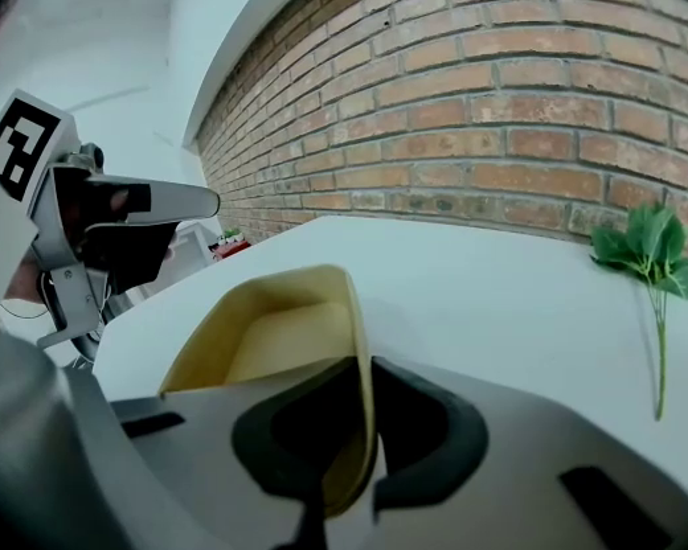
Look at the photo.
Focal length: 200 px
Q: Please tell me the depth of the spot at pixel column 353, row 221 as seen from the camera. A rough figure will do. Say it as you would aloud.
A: Forty-eight centimetres.
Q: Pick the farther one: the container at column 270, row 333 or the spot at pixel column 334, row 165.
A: The spot at pixel column 334, row 165.
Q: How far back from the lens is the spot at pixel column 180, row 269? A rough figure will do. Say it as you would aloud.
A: One hundred sixty-four centimetres.
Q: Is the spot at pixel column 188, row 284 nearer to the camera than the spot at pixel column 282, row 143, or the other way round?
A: The spot at pixel column 188, row 284.
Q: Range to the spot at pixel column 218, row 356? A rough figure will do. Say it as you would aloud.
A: Fifteen centimetres.
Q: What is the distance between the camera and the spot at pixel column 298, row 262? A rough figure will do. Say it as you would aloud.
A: Thirty-three centimetres.
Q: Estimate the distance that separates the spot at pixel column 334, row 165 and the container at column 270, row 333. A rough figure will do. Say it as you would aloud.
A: Forty-seven centimetres.
